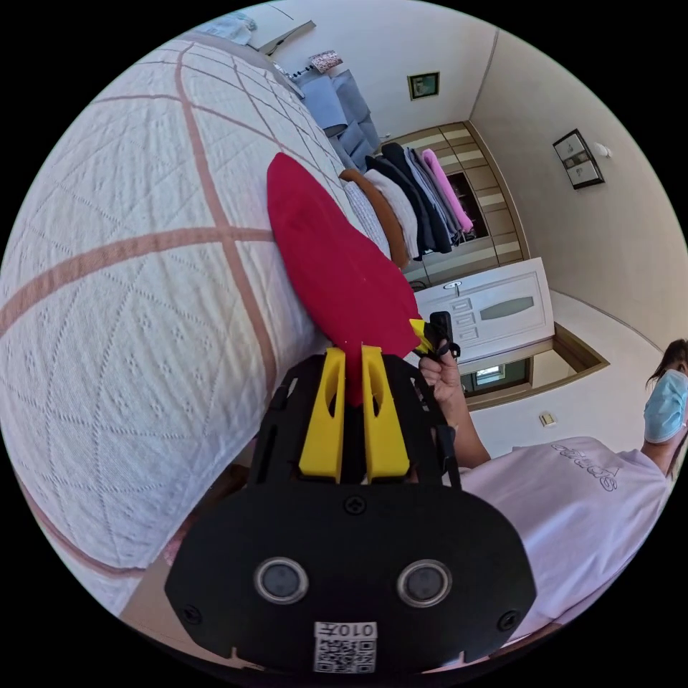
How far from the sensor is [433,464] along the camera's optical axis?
6.0 centimetres

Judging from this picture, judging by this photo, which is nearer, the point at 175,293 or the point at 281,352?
the point at 175,293

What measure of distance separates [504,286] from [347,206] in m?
1.974

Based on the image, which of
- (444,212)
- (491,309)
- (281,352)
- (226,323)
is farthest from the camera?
(491,309)

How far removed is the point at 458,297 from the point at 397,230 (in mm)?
1664

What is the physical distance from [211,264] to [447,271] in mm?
3694

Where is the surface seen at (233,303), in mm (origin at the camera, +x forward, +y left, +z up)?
(119, 76, 32)

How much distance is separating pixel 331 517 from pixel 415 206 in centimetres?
67.3

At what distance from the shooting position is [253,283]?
13.8cm

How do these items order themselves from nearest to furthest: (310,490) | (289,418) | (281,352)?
1. (310,490)
2. (289,418)
3. (281,352)

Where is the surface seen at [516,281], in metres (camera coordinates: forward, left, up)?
(1.543, -1.741, 0.714)

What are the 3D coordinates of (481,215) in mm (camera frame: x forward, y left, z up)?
(2443, -2271, 2273)

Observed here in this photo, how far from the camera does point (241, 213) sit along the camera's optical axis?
0.131 metres

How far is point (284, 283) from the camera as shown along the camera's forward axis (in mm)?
175

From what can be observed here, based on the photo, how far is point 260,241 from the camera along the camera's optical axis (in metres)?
0.149

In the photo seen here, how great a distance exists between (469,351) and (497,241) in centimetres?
224.7

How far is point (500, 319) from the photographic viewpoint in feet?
5.756

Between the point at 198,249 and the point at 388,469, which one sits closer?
the point at 388,469

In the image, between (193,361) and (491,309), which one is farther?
(491,309)

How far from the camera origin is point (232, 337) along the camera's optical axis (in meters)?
0.118

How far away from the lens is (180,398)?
8.1 centimetres

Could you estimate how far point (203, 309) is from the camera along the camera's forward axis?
9.8cm

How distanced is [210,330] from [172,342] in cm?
2.6
